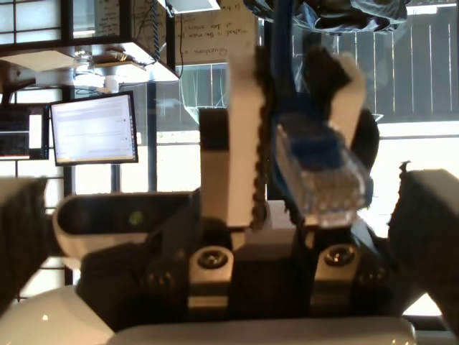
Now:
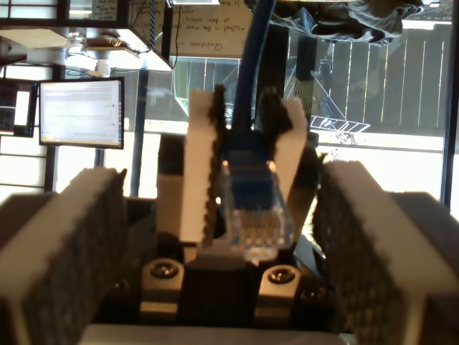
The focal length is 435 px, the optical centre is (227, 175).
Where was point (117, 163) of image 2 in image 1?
[133, 178]
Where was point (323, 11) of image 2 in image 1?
[325, 4]
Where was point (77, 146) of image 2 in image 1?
[93, 163]
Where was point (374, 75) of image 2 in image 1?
[381, 65]
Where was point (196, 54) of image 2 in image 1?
[202, 61]
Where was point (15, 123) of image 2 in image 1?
[30, 146]
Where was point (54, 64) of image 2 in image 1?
[63, 85]
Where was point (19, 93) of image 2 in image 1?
[31, 116]
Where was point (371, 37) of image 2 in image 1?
[376, 25]
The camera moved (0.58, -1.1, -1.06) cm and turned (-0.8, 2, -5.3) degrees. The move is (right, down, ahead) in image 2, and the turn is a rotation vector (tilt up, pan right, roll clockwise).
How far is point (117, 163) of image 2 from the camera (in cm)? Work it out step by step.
In image 1: (133, 178)
Lens distortion: small
Without the rotation = (133, 178) rotated by (0.8, -2, 5.3) degrees = (117, 162)
Disparity in y = 162 - 163 = -1 px, too small to triangulate
Depth by eye ≈ 256.1 cm
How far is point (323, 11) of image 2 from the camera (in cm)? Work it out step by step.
In image 1: (325, 4)
Lens distortion: small
Without the rotation = (325, 4) rotated by (0.8, -2, 5.3) degrees = (325, 7)
Disparity in y = 7 - 11 = -4 px, too small to triangulate
Depth by eye ≈ 182.1 cm
